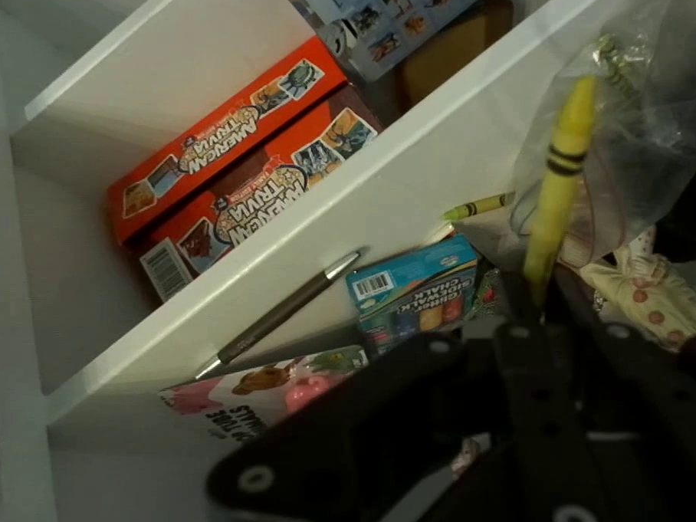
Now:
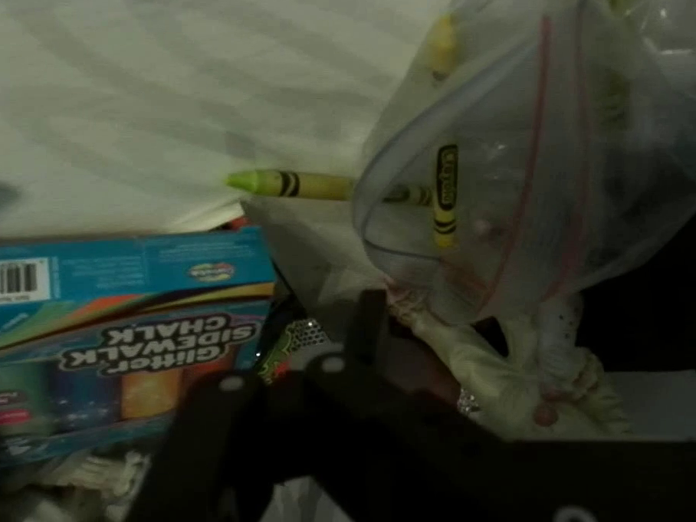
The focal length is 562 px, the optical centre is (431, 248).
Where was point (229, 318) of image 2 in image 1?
[459, 278]
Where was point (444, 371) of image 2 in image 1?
[580, 280]
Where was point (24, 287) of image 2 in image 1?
[383, 284]
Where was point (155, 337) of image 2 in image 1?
[431, 293]
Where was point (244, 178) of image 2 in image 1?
[451, 214]
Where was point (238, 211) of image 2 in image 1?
[451, 228]
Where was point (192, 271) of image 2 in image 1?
[441, 262]
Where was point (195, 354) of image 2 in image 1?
[447, 297]
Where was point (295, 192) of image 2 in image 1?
[475, 212]
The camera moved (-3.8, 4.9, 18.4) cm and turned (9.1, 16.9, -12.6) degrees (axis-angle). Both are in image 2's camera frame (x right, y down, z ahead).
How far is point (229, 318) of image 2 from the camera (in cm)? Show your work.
Same point in image 1: (459, 278)
Lens distortion: small
Corrected for the turn = (459, 278) rotated by (-9.1, -16.9, 12.6) degrees = (272, 358)
Parallax in x = 272 - 229 = 43 px
Pixels from centre = 272 - 431 = -159 px
Depth = (focal length * move right - pixels from centre * move ahead) / parallax = (562 * (-3.8) - (-159) * 18.4) / 43 = (-2135.6 - (-2925.6)) / 43 = 790 / 43 = 18.4 cm
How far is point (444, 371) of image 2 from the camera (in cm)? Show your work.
Same point in image 1: (580, 280)
Lens distortion: small
Corrected for the turn = (580, 280) rotated by (-9.1, -16.9, 12.6) degrees = (393, 382)
Parallax in x = 393 - 444 = -51 px
Pixels from centre = 393 - 431 = -38 px
Depth = (focal length * move right - pixels from centre * move ahead) / parallax = (562 * (-3.8) - (-38) * 18.4) / (-51) = (-2135.6 - (-699.2)) / (-51) = -1436.4 / (-51) = 28.2 cm
